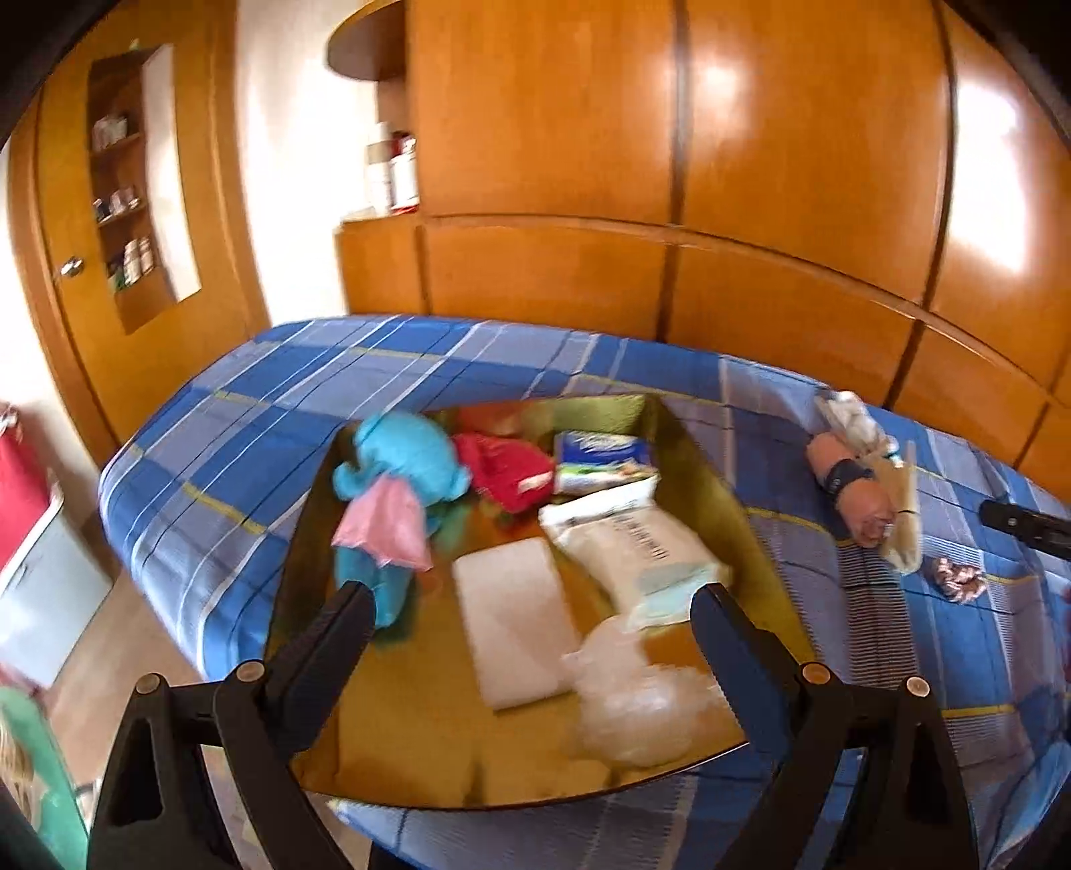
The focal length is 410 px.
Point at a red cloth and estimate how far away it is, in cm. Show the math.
Pixel: (509, 469)
Opposite edges: (467, 468), (554, 483)
Size in the image = √((554 - 467)² + (483 - 468)²) = 88 px
True size ≈ 6.4 cm
Distance from the camera = focal length × true size / size in the image = 410 × 6.4 / 88 = 29.8 cm
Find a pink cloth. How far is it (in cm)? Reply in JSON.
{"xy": [395, 489], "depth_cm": 25.5}
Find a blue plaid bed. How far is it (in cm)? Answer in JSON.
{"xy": [255, 429], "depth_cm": 40.5}
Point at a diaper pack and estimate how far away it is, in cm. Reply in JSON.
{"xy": [636, 549], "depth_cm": 24.5}
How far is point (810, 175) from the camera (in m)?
0.318
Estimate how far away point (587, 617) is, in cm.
23.5
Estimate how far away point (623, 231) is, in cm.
47.3
